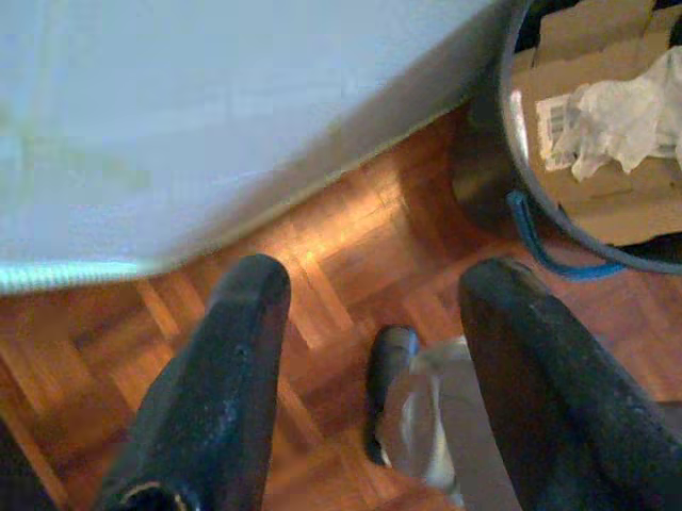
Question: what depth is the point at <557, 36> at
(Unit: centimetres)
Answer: approximately 41.4 cm

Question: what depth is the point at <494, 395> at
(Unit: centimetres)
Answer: approximately 8.8 cm

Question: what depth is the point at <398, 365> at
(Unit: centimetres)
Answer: approximately 60.0 cm

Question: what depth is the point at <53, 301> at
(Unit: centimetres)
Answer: approximately 64.2 cm

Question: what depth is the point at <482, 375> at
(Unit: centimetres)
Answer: approximately 9.6 cm

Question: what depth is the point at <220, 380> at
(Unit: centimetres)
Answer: approximately 6.0 cm

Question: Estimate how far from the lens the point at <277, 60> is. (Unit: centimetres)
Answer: approximately 21.8 cm

